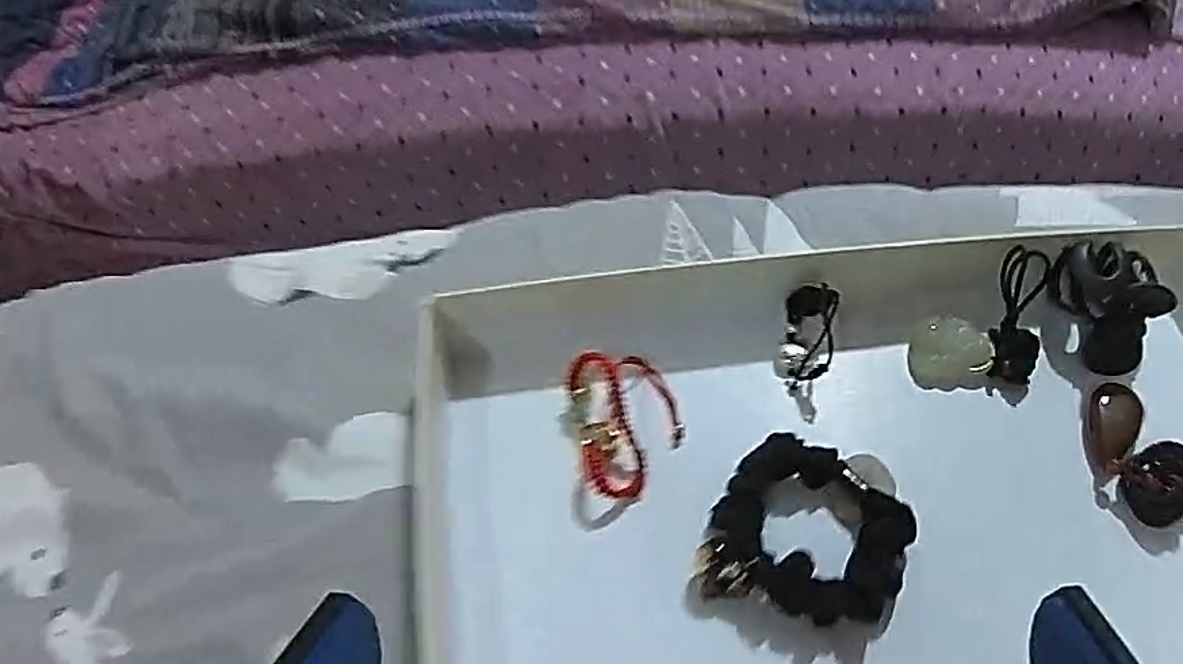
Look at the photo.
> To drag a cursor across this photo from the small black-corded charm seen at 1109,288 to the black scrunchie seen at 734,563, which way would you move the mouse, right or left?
left
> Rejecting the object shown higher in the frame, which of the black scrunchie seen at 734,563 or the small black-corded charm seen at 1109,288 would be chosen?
the black scrunchie
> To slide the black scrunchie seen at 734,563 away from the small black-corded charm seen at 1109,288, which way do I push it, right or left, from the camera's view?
left
